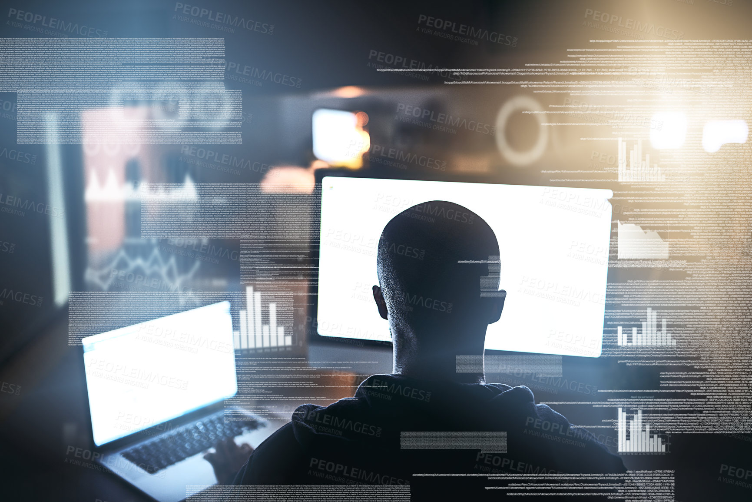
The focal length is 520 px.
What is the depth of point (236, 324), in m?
1.045
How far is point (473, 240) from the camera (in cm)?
83.0
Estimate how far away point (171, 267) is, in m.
1.153
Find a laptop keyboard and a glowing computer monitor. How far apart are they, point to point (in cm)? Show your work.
Laptop keyboard: at (187, 442), depth ≈ 92.9 cm
Glowing computer monitor: at (526, 244), depth ≈ 93.2 cm
Difference across the image ≈ 70.2 cm
Depth difference = 93.2 - 92.9 = 0.3 cm
Total distance = √(difference across the image² + depth difference²) = √(70.2² + 0.3²) = 70.2 cm
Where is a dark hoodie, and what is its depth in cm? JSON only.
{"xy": [421, 408], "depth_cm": 77.5}
